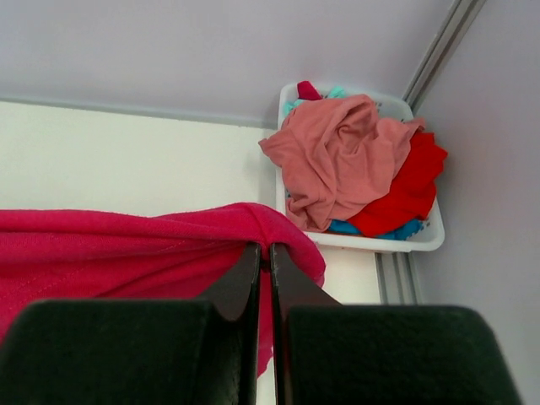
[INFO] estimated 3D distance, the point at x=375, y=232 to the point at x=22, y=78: 30.0 inches
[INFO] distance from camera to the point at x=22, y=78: 26.7 inches
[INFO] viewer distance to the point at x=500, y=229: 16.5 inches
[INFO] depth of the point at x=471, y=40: 20.4 inches
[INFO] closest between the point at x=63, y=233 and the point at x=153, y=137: The point at x=63, y=233
